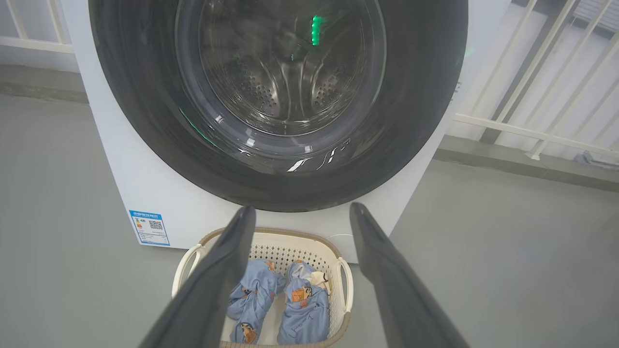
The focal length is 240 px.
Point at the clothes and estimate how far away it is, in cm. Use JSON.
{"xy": [300, 310], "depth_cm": 42.9}
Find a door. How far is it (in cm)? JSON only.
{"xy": [415, 106], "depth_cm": 34.3}
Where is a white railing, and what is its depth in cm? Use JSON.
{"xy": [532, 131], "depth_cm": 121.3}
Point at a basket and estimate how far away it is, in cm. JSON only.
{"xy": [338, 261], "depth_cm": 47.0}
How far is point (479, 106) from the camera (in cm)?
124.6
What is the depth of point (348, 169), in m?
0.402
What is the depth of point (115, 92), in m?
0.320
